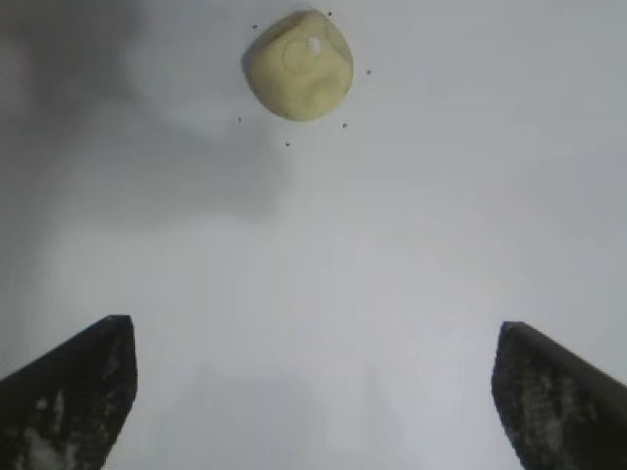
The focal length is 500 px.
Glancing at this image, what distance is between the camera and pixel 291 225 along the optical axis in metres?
0.307

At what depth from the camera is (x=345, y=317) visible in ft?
1.002

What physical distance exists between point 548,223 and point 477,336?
8.2 cm

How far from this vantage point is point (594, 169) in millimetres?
313

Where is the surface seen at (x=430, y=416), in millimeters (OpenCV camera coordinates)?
(68, 116, 304)

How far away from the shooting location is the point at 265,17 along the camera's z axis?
313 millimetres

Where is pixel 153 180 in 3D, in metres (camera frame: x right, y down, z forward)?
(-0.099, -0.026, 0.306)

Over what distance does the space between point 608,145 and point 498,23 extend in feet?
0.334

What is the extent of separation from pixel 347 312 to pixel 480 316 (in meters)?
0.081

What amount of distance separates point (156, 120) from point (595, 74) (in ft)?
0.896

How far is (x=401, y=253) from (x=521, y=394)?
0.656 feet

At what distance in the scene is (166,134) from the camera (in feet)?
1.010

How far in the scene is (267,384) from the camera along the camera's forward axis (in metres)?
0.303

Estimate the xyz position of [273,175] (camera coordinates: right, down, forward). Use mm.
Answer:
(-26, -30, 308)

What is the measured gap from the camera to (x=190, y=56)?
311mm

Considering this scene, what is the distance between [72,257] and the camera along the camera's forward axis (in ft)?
0.995

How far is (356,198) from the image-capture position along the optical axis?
0.309 meters

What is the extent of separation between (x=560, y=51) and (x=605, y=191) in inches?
3.60
